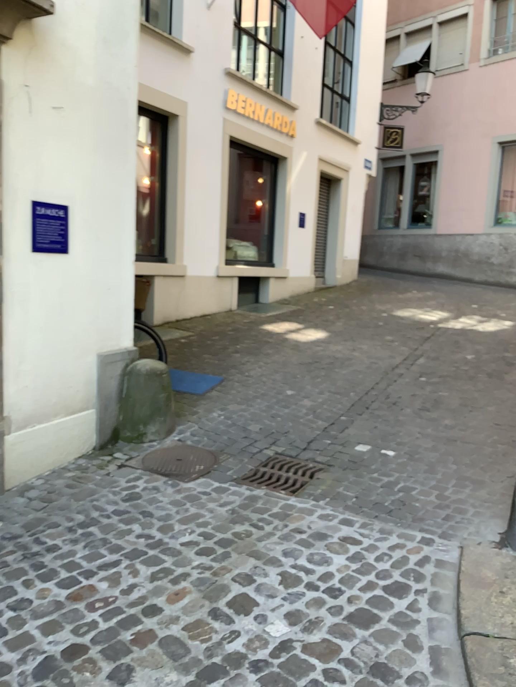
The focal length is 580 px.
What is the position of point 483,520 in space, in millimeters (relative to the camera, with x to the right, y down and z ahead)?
(1113, 889, 2861)

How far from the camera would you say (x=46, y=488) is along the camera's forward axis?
3225mm

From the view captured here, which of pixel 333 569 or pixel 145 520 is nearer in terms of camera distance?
pixel 333 569

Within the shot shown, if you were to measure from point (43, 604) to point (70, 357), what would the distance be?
1653mm

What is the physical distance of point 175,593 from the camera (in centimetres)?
227

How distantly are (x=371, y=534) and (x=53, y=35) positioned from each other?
3092 mm

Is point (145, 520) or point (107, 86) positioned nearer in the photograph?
point (145, 520)

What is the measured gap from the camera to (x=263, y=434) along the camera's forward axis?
4129 mm

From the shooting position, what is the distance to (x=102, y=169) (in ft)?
11.9

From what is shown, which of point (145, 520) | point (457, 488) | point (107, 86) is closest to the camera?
point (145, 520)

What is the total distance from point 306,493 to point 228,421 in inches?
48.4

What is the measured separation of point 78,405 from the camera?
144 inches

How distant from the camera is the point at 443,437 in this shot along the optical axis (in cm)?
401

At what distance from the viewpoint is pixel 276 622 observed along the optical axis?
210 centimetres

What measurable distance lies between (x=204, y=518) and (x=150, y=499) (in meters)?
0.38

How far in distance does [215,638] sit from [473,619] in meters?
0.92

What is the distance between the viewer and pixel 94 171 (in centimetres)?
356

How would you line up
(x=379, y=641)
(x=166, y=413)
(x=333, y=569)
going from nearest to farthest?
(x=379, y=641), (x=333, y=569), (x=166, y=413)

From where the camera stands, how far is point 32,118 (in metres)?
3.08

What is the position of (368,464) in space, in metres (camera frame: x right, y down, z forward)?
(0.68, 0.77, 3.62)

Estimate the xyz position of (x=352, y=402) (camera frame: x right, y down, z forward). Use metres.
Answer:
(0.77, 0.51, 4.81)

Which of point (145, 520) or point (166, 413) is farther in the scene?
point (166, 413)

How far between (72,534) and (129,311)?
170 centimetres
